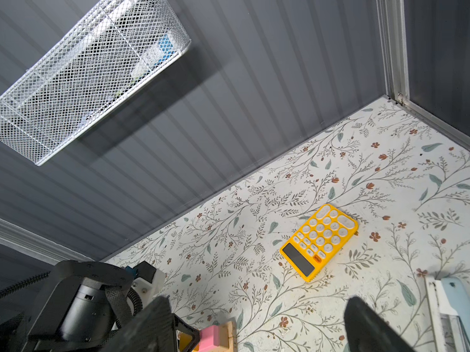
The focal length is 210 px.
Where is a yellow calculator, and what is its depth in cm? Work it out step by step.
Position in the image: (314, 244)
Edges: (293, 266), (344, 213)
Size in the image = sqrt((344 - 293)^2 + (266 - 213)^2) = 74 px
True size ≈ 13.7 cm
Distance = focal length * true size / size in the image = 210 * 13.7 / 74 = 38.9 cm
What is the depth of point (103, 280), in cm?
21.6
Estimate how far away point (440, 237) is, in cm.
32.5
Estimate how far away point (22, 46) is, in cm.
41.7
